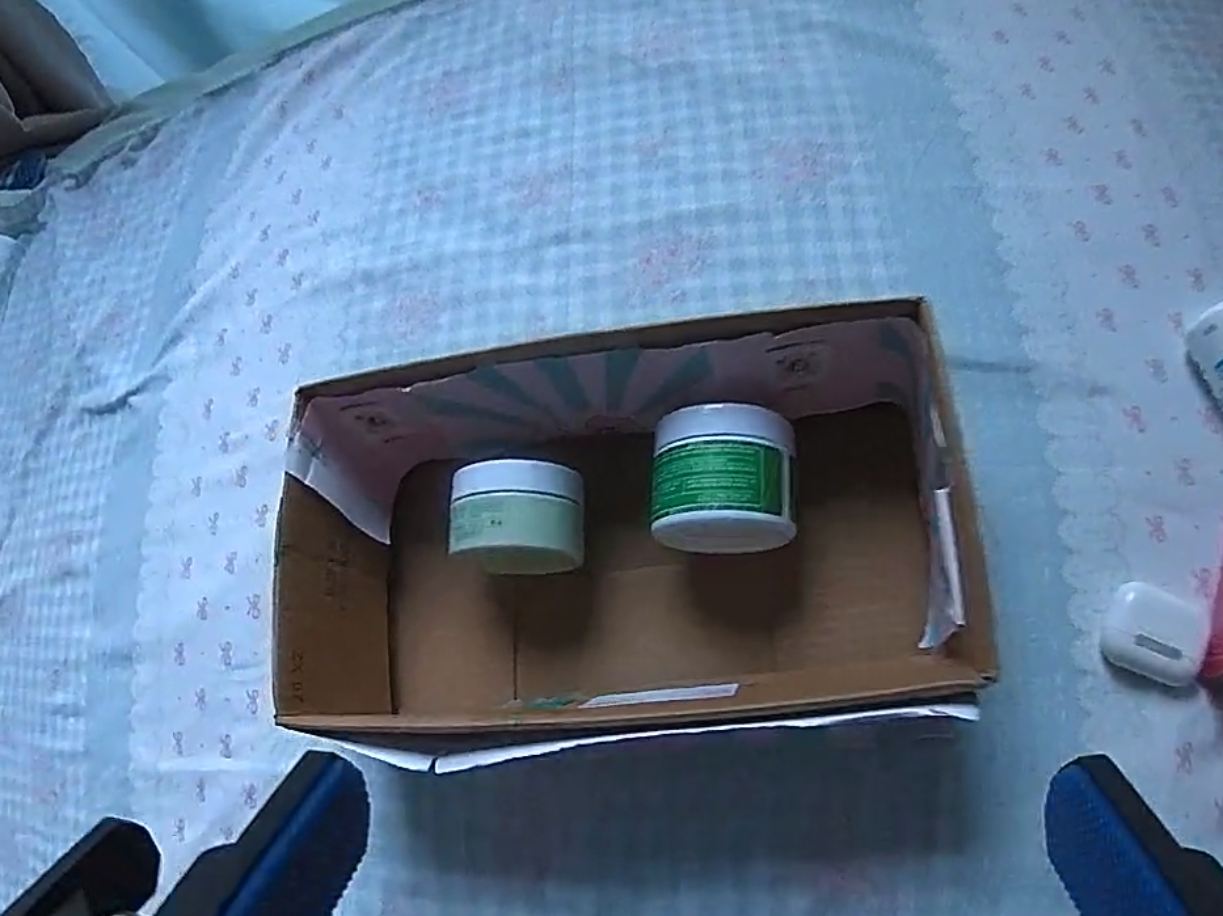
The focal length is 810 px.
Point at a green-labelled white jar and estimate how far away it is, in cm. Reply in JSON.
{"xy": [724, 480], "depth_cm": 35.5}
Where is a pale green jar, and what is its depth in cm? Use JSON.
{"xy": [518, 515], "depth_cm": 37.2}
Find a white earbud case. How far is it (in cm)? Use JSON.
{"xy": [1147, 633], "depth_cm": 34.5}
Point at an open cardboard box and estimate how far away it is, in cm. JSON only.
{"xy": [328, 611], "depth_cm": 37.4}
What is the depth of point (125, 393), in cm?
52.9
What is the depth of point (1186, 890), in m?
0.072
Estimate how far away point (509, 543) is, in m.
0.370
